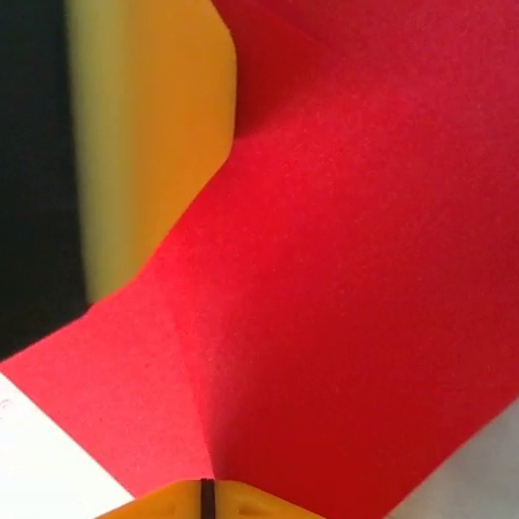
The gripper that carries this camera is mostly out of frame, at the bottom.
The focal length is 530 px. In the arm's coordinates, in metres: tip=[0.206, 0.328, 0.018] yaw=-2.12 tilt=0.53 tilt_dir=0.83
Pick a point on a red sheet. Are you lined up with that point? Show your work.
Red sheet: pixel (412, 234)
Spot straight below the gripper: (230, 484)
Error right in the picture ≈ 0.027 m
Error up in the picture ≈ 0.050 m
Picture right, in the arm's axes = (cos(yaw), sin(yaw)) = (cos(-2.12), sin(-2.12)) = (-0.522, -0.853)
Picture up, in the arm's axes = (-sin(yaw), cos(yaw)) = (0.853, -0.522)
Move = error right * picture right + error up * picture up = 0.027 * (-0.522, -0.853) + 0.050 * (0.853, -0.522) = (0.029, -0.049) m
Goal = tip + move = (0.206, 0.328) + (0.029, -0.049) = (0.235, 0.279) m
Length of the move = sqrt(0.029^2 + (-0.049)^2) = 0.057 m
Lined up (within 0.02 m)? 0.057 >= 0.02, so no
